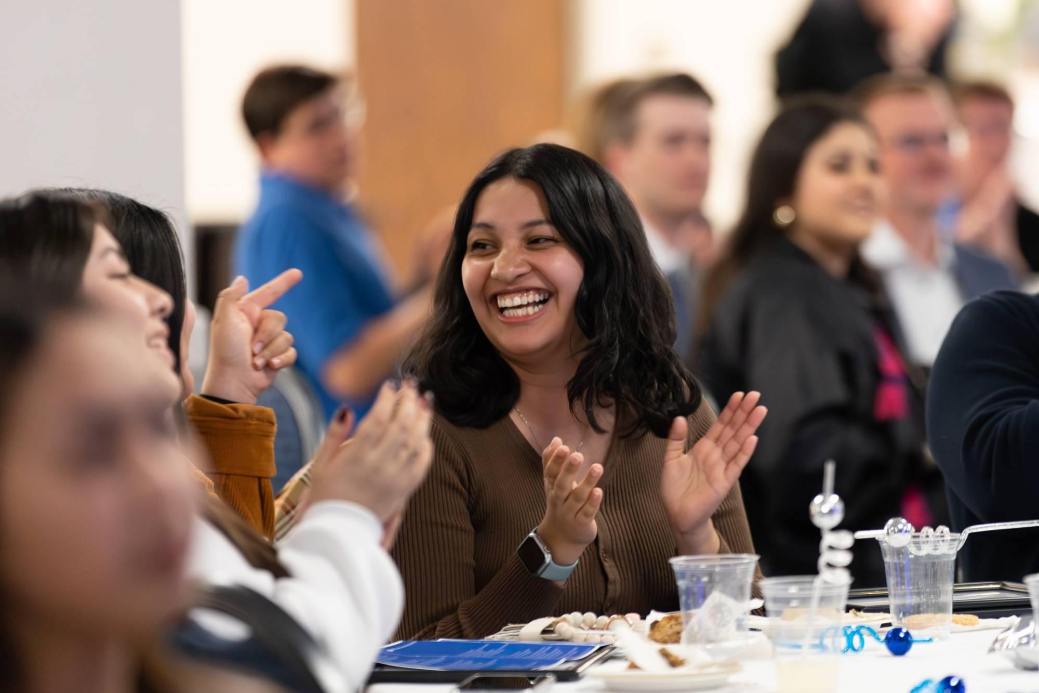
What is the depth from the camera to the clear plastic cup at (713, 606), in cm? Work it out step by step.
Opposite edges: (719, 554), (719, 658)
True size parallel to the image plane ≈ 11.1 cm
Size in the image = 658 − 554 = 104 px
Focal length ≈ 3680 px
Distance = focal length × true size ÷ size in the image = 3680 × 11.1 ÷ 104 = 392.8 cm
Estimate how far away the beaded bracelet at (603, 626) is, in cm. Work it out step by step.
Opposite edges: (550, 624), (644, 626)
True size parallel to the image plane ≈ 10.7 cm
Size in the image = √((644 − 550)² + (626 − 624)²) = 94 px
Distance = focal length × true size ÷ size in the image = 3680 × 10.7 ÷ 94 = 418.9 cm
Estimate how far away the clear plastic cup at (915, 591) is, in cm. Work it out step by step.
Opposite edges: (920, 533), (920, 636)
True size parallel to the image plane ≈ 11.6 cm
Size in the image = 636 − 533 = 103 px
Distance = focal length × true size ÷ size in the image = 3680 × 11.6 ÷ 103 = 414.4 cm
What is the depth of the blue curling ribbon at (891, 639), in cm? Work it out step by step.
Opposite edges: (842, 636), (932, 640)
True size parallel to the image plane ≈ 9.9 cm
Size in the image = √((932 − 842)² + (640 − 636)²) = 90 px
Distance = focal length × true size ÷ size in the image = 3680 × 9.9 ÷ 90 = 404.8 cm
